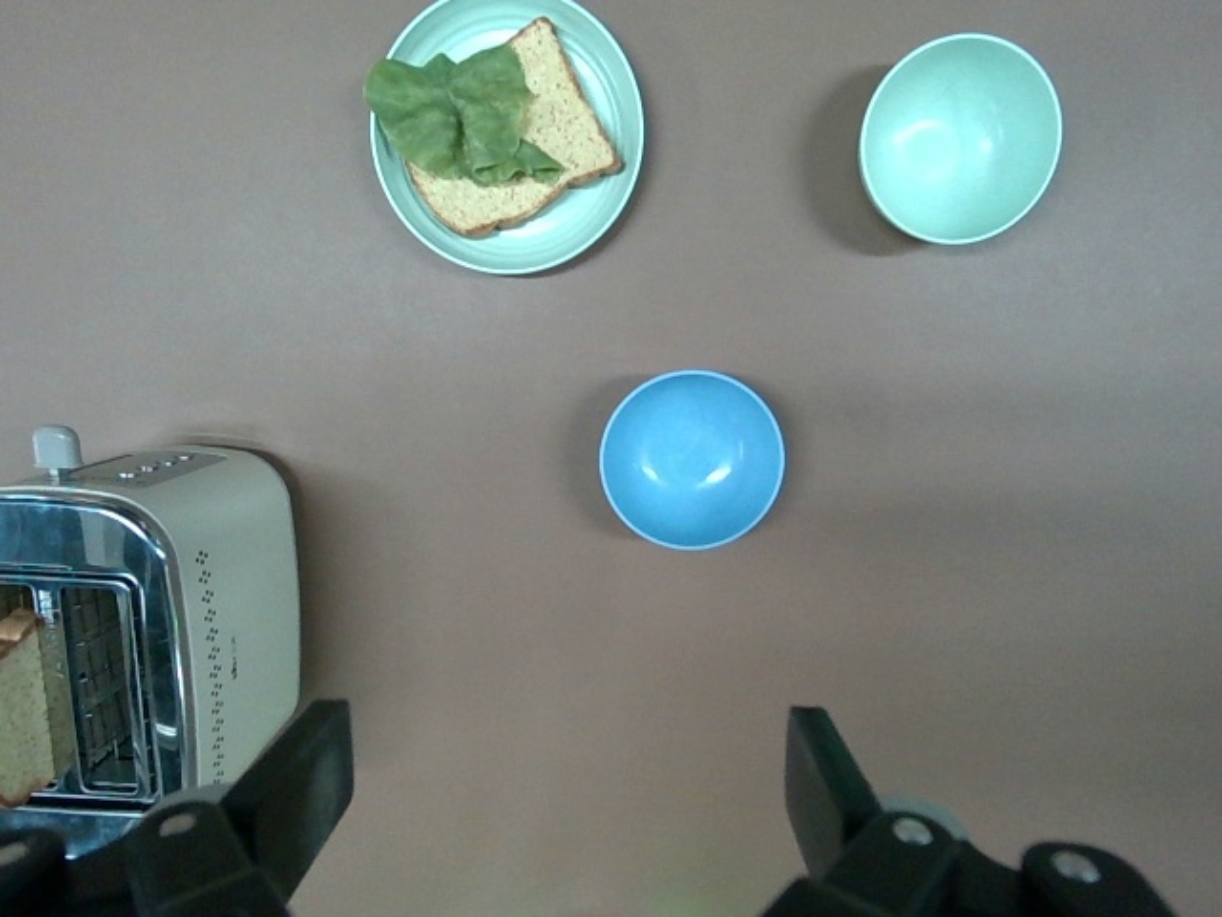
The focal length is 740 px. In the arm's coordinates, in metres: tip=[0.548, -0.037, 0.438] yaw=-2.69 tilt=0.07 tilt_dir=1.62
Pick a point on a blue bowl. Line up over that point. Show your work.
Blue bowl: pixel (694, 447)
Spot straight below the gripper: (619, 464)
Offset right in the picture ≈ 0.059 m
Offset up in the picture ≈ 0.009 m
Picture right, in the arm's axes = (cos(yaw), sin(yaw)) = (cos(-2.69), sin(-2.69)) = (-0.900, -0.436)
Picture up, in the arm's axes = (-sin(yaw), cos(yaw)) = (0.436, -0.900)
Move = offset right × picture right + offset up × picture up = 0.059 × (-0.900, -0.436) + 0.009 × (0.436, -0.900) = (-0.049, -0.034) m
Target = tip + move = (0.548, -0.037) + (-0.049, -0.034) = (0.499, -0.071) m
Length of the move = √((-0.049)² + (-0.034)²) = 0.060 m
Lined up to begin with (within 0.02 m)? 0.060 ≥ 0.02, so no
